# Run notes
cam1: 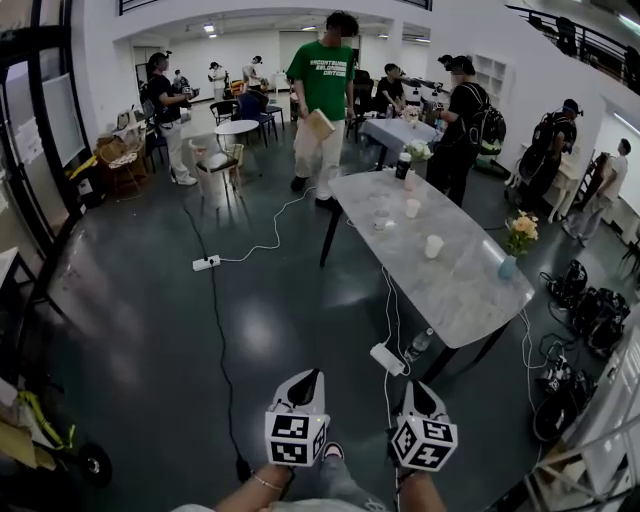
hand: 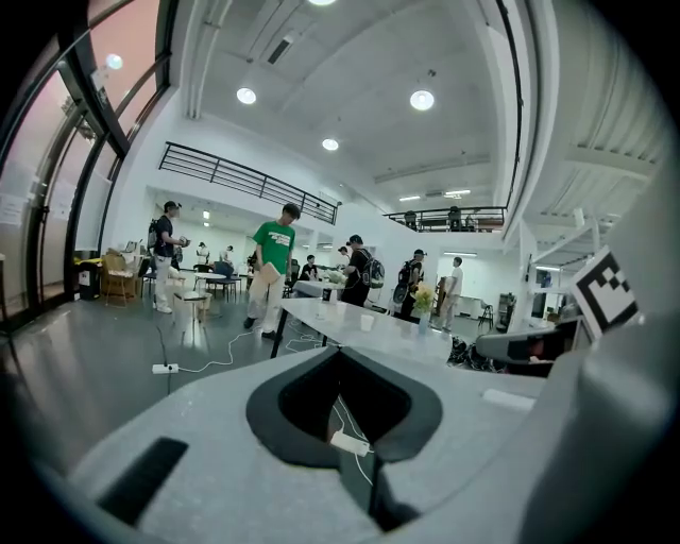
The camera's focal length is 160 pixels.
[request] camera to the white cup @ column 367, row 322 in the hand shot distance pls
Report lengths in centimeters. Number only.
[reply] 85
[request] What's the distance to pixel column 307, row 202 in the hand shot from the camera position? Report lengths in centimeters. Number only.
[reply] 551
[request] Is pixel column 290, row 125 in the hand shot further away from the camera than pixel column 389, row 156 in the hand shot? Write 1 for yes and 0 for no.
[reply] 0
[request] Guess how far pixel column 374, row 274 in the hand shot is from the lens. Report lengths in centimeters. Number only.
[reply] 216
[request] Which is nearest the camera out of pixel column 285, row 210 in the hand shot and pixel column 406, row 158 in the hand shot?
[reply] pixel column 285, row 210 in the hand shot
